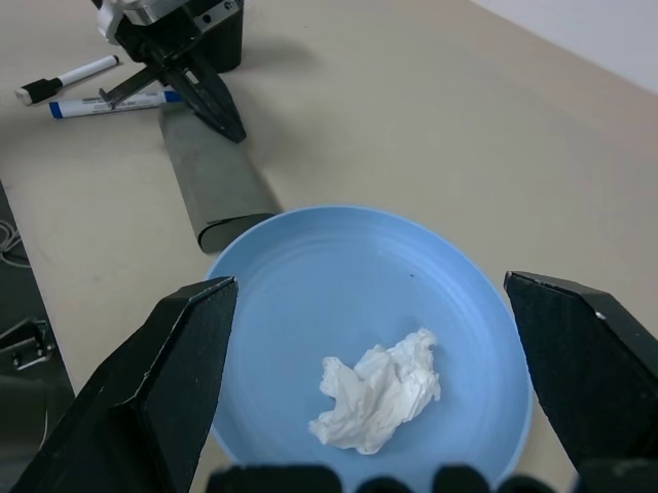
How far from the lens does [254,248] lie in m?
0.255

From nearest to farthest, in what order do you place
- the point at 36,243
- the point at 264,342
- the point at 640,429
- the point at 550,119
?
1. the point at 640,429
2. the point at 264,342
3. the point at 36,243
4. the point at 550,119

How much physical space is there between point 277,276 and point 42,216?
0.178m

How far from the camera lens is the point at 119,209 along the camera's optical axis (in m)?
0.299

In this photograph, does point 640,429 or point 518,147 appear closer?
point 640,429

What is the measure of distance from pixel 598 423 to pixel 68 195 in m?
0.343

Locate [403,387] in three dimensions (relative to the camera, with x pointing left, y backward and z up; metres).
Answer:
(-0.039, -0.199, -0.070)

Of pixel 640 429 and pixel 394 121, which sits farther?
pixel 394 121

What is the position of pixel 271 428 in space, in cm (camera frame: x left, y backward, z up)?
(2.6, -20.2, -9.2)

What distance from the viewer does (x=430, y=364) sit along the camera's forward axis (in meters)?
0.211

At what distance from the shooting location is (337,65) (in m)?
0.496

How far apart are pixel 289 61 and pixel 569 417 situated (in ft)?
1.614

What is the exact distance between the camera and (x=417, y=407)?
196mm

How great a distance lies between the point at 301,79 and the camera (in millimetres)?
461

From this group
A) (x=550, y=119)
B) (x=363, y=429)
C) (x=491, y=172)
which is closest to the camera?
(x=363, y=429)

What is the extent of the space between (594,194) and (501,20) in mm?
458

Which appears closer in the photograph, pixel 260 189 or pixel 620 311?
pixel 620 311

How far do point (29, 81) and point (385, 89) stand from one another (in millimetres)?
370

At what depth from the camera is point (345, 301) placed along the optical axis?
0.853 feet

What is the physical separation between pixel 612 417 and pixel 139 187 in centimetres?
32.4

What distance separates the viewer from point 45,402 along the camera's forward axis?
38.5 centimetres

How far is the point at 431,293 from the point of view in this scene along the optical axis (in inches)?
10.68

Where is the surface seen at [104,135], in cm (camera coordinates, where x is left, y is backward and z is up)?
(19.4, -35.5, 9.8)
